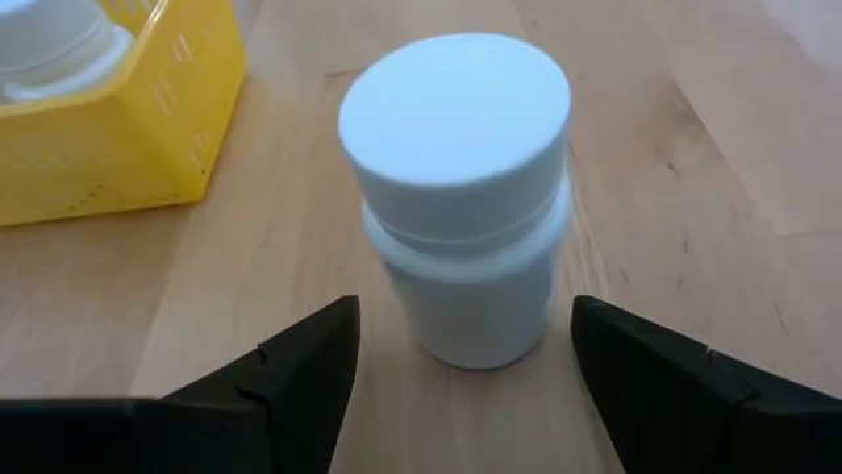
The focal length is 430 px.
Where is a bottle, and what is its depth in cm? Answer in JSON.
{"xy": [454, 112], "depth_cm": 6.5}
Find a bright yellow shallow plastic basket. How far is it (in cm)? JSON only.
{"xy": [109, 150], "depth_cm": 13.1}
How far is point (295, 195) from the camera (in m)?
0.159
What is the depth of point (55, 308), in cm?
14.6
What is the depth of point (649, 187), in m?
0.136
